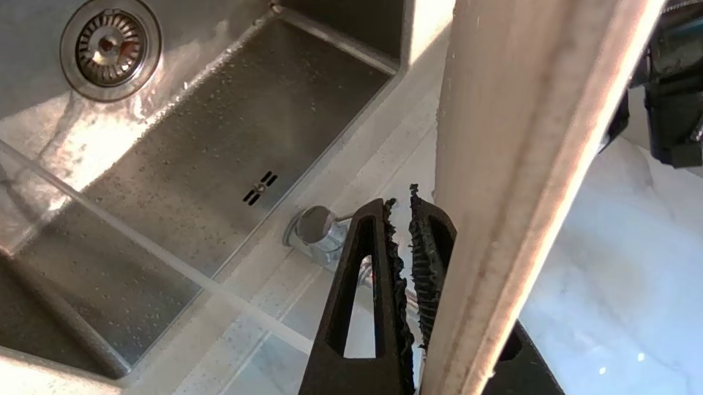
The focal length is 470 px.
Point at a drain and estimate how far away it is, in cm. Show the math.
Pixel: (109, 50)
Endpoints: (82, 93), (138, 1)
Size in the image = sqrt((138 - 82)**2 + (93 - 1)**2) = 108 px
Real size ~ 11.3 cm
Depth = focal length * real size / size in the image = 470 * 11.3 / 108 = 49.2 cm
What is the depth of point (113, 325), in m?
0.49
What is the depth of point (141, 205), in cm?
54.4
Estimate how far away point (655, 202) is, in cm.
66.2
